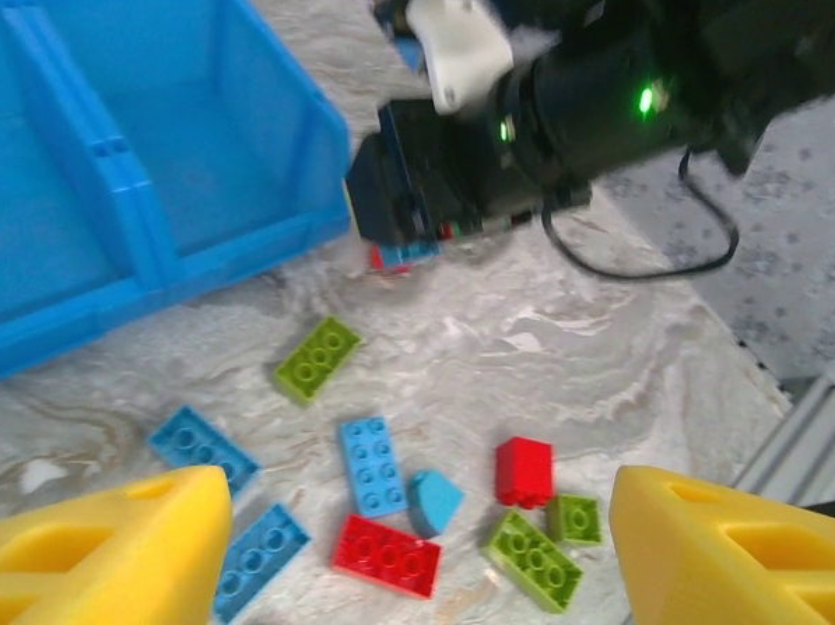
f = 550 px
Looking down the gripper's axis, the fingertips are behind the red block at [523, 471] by 224 mm.
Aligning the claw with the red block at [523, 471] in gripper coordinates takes 74 mm right and 209 mm down.
